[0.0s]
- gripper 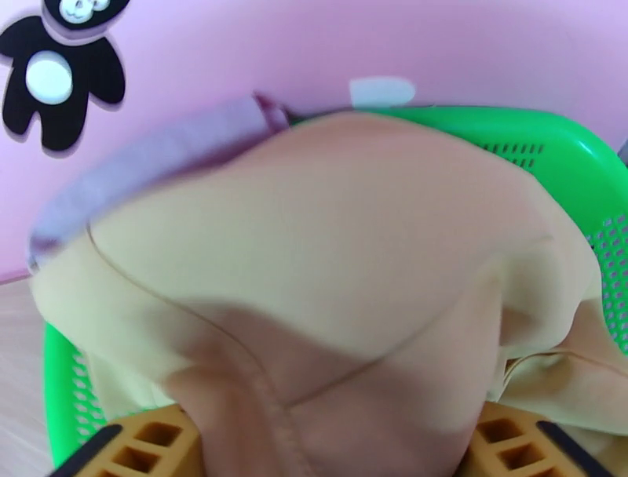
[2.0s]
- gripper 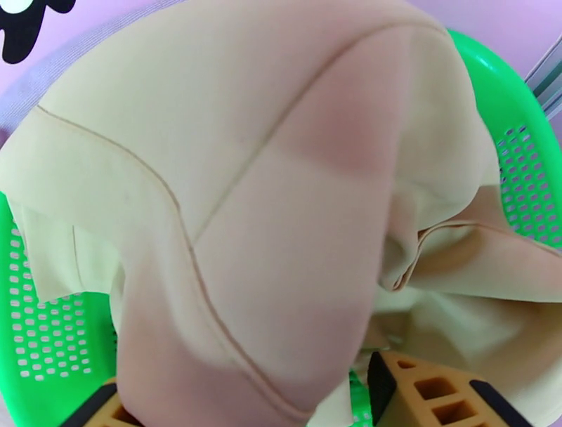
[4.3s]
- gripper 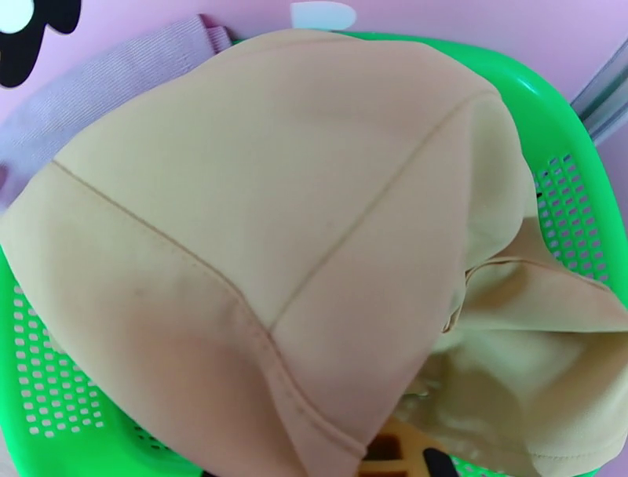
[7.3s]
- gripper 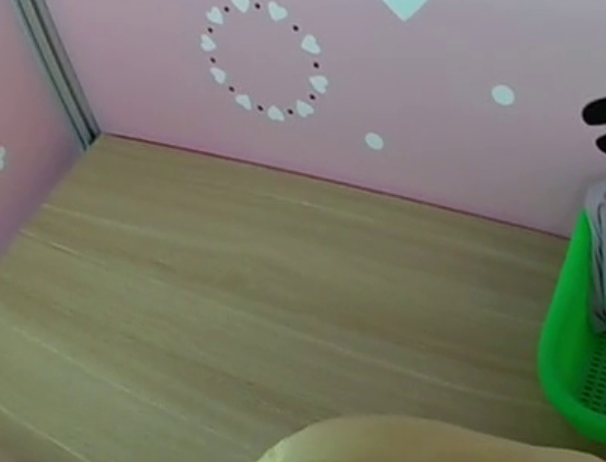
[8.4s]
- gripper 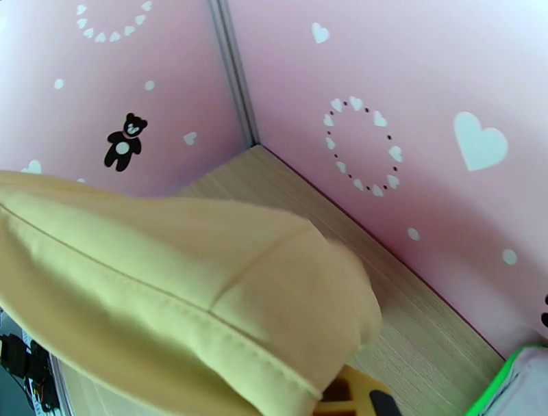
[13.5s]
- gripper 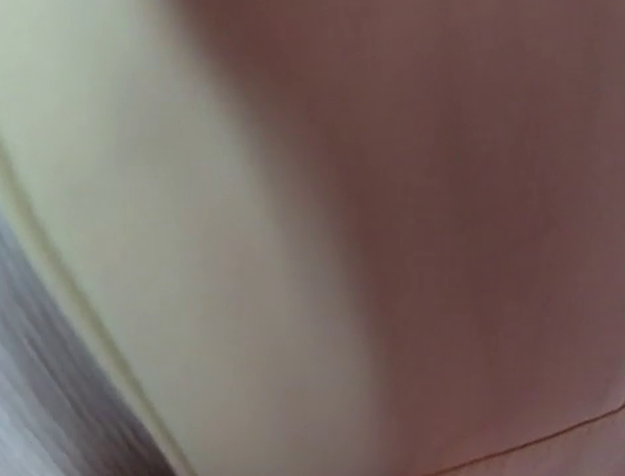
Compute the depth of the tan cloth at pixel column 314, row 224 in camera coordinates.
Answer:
~61 mm
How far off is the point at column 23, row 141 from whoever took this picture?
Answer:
~49 mm
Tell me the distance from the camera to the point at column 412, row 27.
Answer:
~55 mm
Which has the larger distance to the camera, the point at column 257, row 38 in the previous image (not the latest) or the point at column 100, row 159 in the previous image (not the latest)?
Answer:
the point at column 100, row 159 in the previous image (not the latest)
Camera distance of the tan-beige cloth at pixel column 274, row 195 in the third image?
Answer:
~75 mm
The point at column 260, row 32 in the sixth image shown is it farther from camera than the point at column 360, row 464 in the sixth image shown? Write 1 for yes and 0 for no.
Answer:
0
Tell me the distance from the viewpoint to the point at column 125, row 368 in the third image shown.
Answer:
~62 mm
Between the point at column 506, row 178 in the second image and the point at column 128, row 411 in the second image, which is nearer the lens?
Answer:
the point at column 128, row 411 in the second image
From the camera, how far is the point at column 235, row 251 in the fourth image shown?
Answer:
~736 mm
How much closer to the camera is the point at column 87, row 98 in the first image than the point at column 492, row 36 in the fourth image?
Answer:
420 mm
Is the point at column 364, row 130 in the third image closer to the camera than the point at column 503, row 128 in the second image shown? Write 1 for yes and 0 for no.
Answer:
1
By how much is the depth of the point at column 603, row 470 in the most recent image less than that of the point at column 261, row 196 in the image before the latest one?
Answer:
500 mm
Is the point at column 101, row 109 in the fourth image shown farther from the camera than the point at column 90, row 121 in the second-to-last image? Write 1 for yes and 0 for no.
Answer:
1
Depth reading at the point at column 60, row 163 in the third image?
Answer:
~79 mm
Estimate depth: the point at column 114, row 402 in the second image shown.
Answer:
~52 mm
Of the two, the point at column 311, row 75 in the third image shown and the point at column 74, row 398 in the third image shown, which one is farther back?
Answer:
the point at column 74, row 398 in the third image shown
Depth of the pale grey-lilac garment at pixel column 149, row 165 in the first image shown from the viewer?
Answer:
~136 mm
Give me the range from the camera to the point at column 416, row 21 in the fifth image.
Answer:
~221 mm
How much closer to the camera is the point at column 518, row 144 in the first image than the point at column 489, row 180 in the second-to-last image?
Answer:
96 mm
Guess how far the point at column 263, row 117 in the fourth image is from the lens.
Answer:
~773 mm
